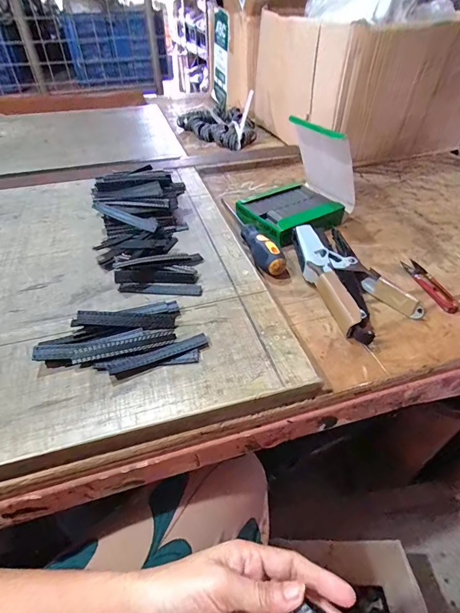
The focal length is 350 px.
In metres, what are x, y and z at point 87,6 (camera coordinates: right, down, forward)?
(-0.565, -1.194, 1.395)

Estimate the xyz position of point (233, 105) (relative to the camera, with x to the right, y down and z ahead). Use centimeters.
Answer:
(0.8, -53.3, 93.0)

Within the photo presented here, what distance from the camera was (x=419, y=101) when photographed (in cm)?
65.8

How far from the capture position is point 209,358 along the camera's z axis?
32.2 centimetres

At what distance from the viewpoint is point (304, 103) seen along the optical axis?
678 mm

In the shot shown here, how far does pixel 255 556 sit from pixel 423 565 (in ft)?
2.907

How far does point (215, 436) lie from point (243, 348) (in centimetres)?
8.2

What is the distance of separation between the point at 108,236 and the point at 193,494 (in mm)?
333

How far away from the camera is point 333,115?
2.115 feet

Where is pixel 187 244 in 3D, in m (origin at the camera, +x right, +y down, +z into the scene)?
(-0.055, -0.081, 0.458)

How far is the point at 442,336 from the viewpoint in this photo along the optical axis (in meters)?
0.371

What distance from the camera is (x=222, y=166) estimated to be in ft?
2.318

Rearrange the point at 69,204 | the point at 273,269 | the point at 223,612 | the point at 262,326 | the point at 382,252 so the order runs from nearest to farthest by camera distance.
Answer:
the point at 223,612 < the point at 262,326 < the point at 273,269 < the point at 382,252 < the point at 69,204

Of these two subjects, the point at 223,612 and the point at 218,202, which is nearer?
the point at 223,612

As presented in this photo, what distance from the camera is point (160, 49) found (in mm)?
1792

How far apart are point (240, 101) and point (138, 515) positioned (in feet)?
3.068

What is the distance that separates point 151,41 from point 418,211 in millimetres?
1746

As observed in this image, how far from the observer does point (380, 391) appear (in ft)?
1.117

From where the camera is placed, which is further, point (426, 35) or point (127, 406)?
point (426, 35)

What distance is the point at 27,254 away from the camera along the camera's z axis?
17.99 inches

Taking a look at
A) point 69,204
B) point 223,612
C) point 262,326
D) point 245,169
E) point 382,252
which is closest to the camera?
point 223,612

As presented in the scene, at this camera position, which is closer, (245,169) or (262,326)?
(262,326)

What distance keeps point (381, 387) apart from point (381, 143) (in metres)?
0.573
